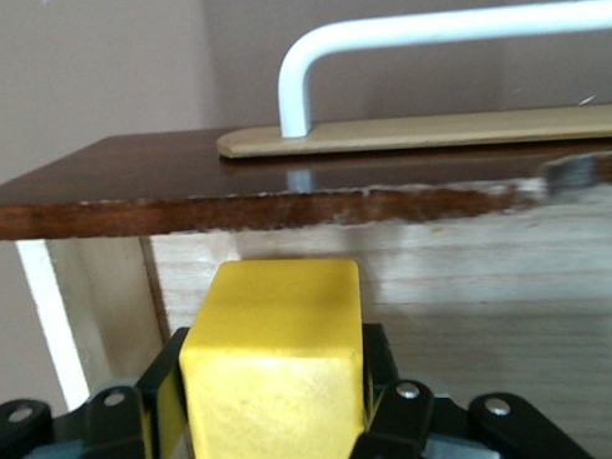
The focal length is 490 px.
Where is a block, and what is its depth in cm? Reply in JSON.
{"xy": [273, 349], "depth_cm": 13.1}
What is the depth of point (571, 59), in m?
0.259
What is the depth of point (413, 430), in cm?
9.8
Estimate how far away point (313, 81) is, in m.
0.277
